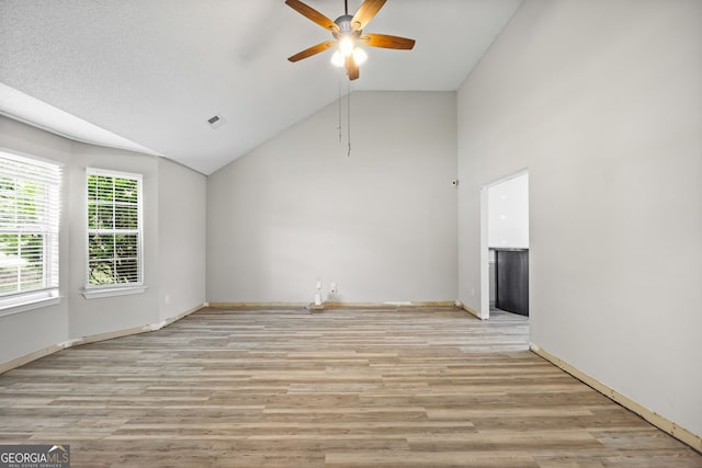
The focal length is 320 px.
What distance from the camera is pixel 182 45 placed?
9.73ft

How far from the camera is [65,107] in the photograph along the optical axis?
9.70 feet

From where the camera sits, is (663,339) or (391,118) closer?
(663,339)

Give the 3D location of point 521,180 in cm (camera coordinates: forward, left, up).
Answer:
(593, -313, 99)

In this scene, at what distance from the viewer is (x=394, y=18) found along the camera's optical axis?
3.84 metres

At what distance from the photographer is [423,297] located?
588cm

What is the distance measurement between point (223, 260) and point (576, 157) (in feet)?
17.7

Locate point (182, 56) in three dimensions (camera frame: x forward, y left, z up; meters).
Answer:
(3.08, 1.60, 1.69)

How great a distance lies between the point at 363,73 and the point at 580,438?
519 cm

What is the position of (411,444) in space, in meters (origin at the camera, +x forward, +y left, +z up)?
(1.97, -0.37, -1.29)

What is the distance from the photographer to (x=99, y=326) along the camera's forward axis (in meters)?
4.02

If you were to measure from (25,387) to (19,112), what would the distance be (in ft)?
8.13

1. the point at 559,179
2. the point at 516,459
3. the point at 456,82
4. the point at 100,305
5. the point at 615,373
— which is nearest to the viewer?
the point at 516,459

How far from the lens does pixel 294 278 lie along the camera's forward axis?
5910mm

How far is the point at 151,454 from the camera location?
1.90 m

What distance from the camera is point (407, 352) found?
357 centimetres

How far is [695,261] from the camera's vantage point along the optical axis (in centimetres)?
190

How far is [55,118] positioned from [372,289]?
4.78 m

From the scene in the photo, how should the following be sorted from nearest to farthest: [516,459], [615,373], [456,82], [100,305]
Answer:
[516,459] < [615,373] < [100,305] < [456,82]

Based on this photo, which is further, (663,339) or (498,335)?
(498,335)

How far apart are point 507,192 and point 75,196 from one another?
6.53 m

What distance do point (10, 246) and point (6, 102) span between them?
55.9 inches

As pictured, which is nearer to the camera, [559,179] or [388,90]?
[559,179]
